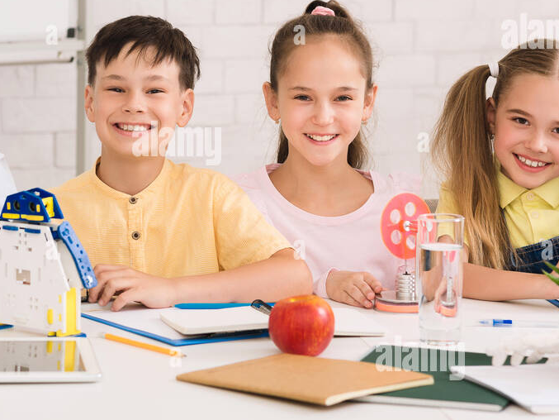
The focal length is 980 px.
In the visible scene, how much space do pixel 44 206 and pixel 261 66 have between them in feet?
7.70

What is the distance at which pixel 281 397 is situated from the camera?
1156 mm

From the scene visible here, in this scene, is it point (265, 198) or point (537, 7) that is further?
point (537, 7)

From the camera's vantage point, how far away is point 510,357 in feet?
4.43

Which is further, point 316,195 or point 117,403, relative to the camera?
point 316,195

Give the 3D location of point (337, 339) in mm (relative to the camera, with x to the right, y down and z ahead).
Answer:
(84, 190, 1463)

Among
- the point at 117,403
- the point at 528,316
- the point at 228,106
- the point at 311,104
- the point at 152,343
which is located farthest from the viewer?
the point at 228,106

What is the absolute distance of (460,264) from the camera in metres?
1.43

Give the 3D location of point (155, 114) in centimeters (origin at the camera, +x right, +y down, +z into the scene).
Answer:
(-24, -18, 187)

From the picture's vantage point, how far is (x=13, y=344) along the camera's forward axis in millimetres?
1306

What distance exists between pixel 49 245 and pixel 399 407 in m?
0.52

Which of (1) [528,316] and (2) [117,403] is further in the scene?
(1) [528,316]

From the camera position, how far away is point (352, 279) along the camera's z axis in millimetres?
1769

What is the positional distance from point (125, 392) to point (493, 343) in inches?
22.5

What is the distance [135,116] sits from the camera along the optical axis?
1.84 m

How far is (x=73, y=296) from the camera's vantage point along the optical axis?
1353 mm

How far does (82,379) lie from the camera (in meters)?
1.19

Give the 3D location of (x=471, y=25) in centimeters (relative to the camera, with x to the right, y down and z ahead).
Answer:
(73, -70, 382)

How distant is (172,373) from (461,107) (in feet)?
3.57

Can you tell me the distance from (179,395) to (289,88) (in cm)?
100

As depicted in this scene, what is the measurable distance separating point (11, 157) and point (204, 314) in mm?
2024

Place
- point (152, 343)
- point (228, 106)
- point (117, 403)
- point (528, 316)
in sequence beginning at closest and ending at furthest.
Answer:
point (117, 403) < point (152, 343) < point (528, 316) < point (228, 106)

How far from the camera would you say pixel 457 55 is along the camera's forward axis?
382 cm
